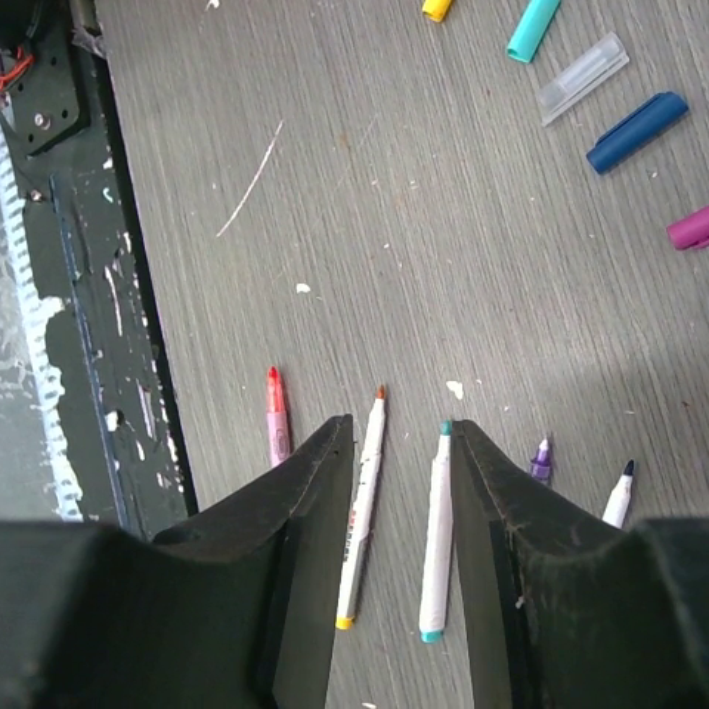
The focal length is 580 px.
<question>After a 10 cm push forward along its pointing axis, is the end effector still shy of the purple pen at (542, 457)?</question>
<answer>No</answer>
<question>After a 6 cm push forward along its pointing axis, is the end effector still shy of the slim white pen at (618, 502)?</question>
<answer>No</answer>
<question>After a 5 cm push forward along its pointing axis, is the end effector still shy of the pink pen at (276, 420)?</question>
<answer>Yes</answer>
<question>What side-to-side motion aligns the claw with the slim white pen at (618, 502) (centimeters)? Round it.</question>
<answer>9 cm right</answer>
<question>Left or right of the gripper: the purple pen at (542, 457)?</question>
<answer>Right</answer>
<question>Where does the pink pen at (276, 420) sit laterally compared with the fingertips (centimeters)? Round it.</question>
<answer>7 cm left</answer>
